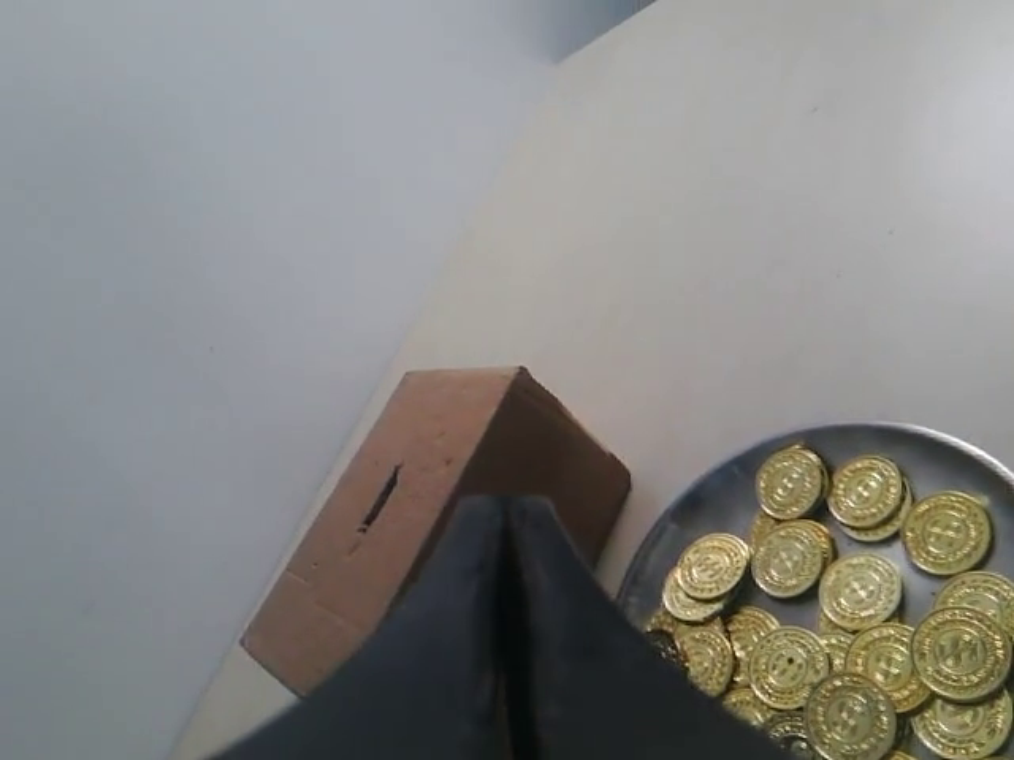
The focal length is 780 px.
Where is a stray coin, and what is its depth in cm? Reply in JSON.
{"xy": [850, 719], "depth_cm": 29.7}
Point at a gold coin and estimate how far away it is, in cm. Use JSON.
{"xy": [959, 648], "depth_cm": 28.6}
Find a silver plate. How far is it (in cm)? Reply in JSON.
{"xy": [935, 459], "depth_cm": 33.3}
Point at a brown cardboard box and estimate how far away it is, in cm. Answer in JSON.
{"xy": [455, 434], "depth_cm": 42.2}
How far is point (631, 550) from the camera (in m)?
0.431
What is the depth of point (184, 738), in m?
0.666
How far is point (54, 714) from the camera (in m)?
0.615
